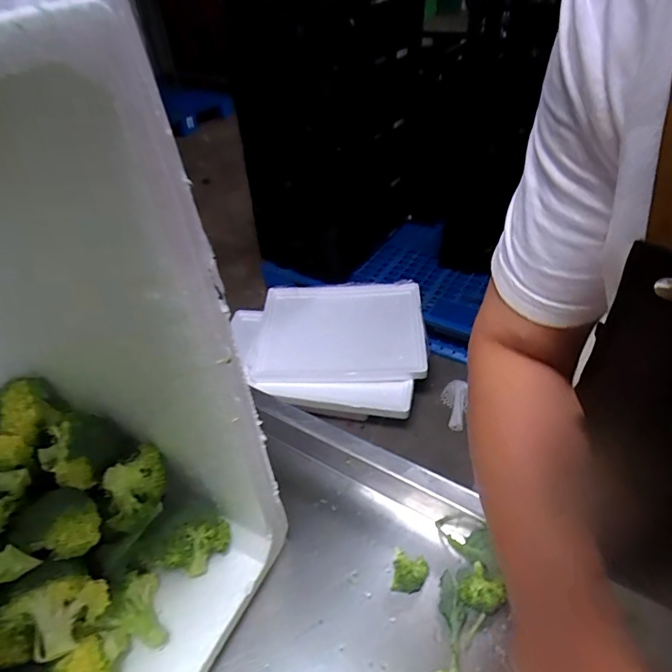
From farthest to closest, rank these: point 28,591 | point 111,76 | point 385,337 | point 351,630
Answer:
point 385,337 → point 351,630 → point 28,591 → point 111,76

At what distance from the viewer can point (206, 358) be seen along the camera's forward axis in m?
0.263

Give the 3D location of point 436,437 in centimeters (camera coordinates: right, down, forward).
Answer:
(30.0, 30.6, 141.9)

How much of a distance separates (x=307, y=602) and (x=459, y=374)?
4.240 feet

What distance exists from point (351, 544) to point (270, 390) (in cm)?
107.8

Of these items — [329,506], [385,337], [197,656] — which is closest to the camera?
[197,656]

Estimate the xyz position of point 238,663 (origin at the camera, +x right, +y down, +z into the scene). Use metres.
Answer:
(-0.075, 0.251, 0.363)

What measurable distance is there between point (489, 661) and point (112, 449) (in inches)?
13.10

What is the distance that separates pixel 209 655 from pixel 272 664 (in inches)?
2.02

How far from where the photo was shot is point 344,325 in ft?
5.435

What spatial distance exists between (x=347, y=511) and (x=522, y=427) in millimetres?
224

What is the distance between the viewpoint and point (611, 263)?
234 millimetres

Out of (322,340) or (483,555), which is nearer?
(483,555)

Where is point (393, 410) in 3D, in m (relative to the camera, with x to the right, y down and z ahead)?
(0.175, 0.226, 1.430)

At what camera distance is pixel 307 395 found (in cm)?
147.6

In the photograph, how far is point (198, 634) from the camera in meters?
0.353

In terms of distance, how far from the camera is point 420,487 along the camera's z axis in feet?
1.438

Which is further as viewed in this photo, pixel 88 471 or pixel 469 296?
pixel 469 296

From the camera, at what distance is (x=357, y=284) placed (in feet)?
5.843

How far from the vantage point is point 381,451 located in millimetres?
462

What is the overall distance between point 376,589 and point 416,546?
0.054m

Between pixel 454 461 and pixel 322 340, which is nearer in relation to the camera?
pixel 454 461

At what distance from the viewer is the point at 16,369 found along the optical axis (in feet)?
1.289
